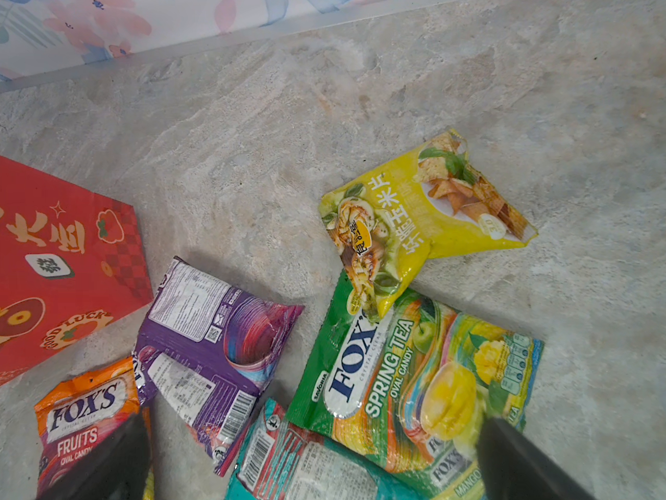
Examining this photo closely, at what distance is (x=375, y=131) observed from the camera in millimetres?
361

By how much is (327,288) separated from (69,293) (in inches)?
8.43

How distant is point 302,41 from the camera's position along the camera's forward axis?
41.1 cm

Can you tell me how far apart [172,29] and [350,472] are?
1.756ft

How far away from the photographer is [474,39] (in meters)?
0.362

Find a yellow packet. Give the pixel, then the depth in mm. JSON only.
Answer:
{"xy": [421, 215], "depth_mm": 279}

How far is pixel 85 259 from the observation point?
30.0cm

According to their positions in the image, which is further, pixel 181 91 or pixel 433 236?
pixel 181 91

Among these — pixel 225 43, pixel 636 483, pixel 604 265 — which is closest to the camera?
pixel 636 483

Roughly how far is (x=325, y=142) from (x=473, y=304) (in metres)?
0.207

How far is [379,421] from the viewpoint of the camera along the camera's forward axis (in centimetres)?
26.6

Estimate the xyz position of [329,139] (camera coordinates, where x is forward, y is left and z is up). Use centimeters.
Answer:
(37.0, 0.5, 11.0)

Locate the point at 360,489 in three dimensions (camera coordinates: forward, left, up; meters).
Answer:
(0.262, -0.019, -0.162)

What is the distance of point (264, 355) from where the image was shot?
11.67 inches

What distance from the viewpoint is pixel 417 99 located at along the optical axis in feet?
1.178

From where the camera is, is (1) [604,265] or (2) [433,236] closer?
(2) [433,236]

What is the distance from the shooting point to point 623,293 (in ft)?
0.917

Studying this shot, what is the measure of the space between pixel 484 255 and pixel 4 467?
0.515 meters
